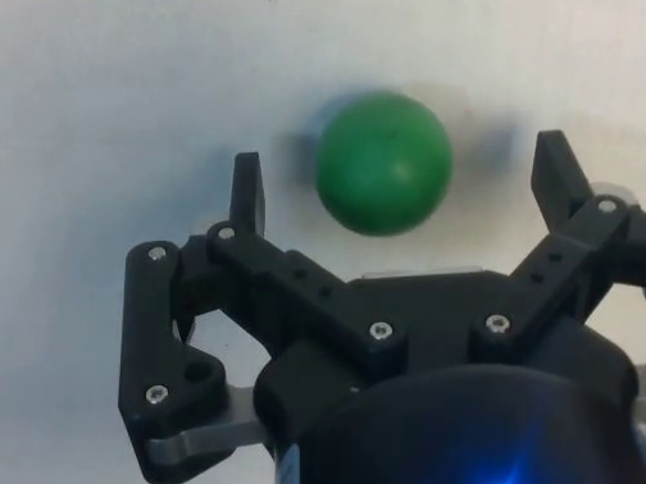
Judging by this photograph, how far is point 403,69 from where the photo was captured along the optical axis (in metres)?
0.25

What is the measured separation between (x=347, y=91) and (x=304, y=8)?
31mm

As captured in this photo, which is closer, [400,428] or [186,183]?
[400,428]

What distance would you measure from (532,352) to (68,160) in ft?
0.63

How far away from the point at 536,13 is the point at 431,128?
0.05m

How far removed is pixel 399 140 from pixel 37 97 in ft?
0.40

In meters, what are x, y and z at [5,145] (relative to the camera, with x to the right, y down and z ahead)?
(-0.110, -0.033, 0.270)

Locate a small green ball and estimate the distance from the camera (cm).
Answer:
(385, 164), 22.6 cm

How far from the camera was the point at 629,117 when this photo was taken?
261 mm

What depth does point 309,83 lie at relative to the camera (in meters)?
0.25

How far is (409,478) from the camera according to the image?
10.4cm

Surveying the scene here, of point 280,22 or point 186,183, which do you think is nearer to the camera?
point 280,22

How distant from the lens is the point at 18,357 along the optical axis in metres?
0.33

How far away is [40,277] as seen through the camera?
11.99 inches

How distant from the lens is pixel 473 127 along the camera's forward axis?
10.38 inches

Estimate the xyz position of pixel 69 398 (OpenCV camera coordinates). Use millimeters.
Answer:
(-114, 71, 347)

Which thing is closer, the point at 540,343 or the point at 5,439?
the point at 540,343

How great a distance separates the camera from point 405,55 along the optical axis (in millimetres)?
248
